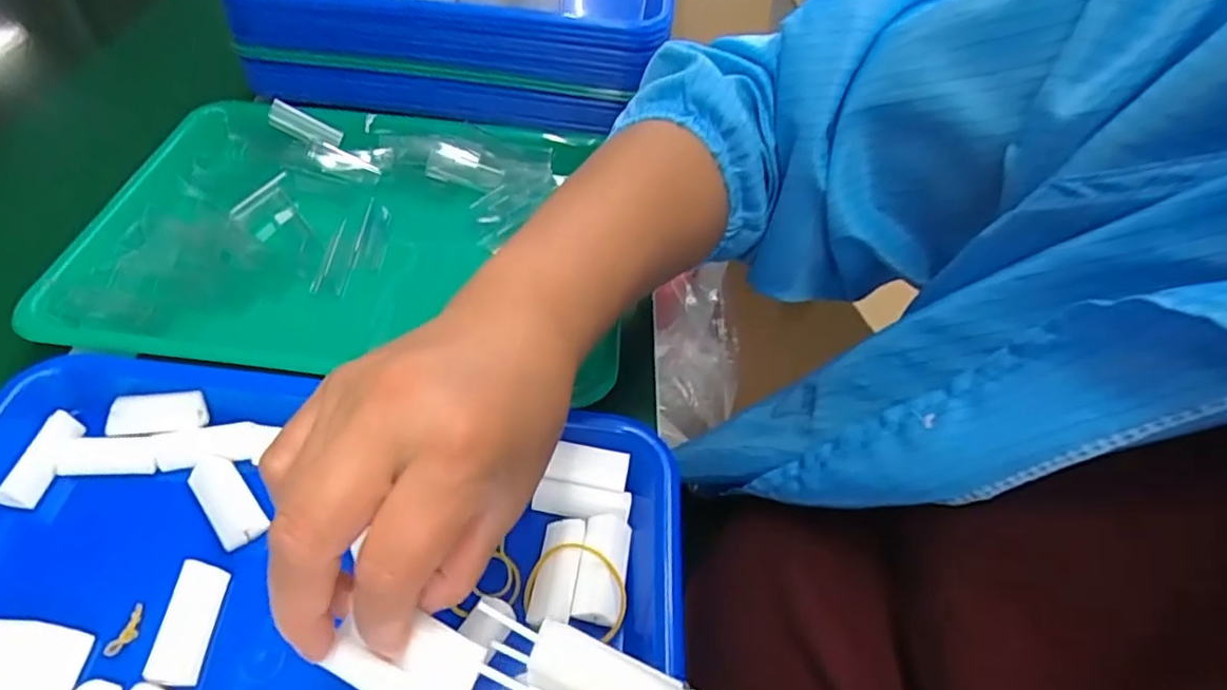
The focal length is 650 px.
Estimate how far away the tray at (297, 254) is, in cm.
42.7
